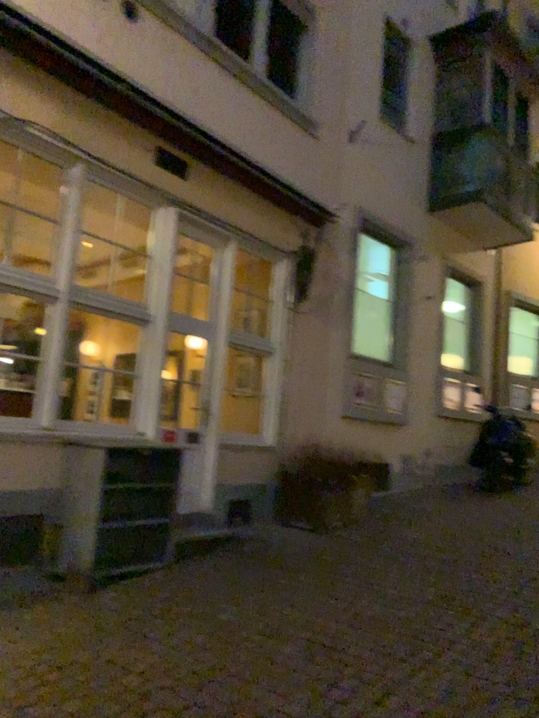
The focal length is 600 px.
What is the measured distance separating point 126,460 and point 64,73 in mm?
2775

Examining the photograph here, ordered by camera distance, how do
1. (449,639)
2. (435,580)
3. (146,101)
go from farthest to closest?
(146,101)
(435,580)
(449,639)

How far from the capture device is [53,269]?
14.0 feet

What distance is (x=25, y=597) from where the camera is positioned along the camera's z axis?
3.56 m

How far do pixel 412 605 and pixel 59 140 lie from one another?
3.88m

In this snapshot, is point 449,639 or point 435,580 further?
point 435,580

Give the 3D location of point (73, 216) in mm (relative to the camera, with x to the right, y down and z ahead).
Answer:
(-1433, -993, 4391)

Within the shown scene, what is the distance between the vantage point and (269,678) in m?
2.71

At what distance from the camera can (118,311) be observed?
4633mm

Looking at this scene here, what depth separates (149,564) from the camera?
4348 millimetres

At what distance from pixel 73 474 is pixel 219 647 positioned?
161 cm

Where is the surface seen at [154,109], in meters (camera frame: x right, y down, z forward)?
(-0.86, -1.83, 4.53)

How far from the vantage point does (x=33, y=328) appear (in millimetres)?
4172

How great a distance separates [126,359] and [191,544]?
1.56 meters

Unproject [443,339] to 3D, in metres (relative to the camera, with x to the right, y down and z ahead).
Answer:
(1.22, -0.08, 4.18)

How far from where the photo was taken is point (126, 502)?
452cm

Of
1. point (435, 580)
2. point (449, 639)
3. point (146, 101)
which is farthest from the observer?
point (146, 101)

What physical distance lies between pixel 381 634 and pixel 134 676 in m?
1.35

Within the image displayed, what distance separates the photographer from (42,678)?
8.62 ft

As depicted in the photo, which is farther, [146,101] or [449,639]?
[146,101]

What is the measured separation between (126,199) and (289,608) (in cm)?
329

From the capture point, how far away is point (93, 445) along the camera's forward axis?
161 inches
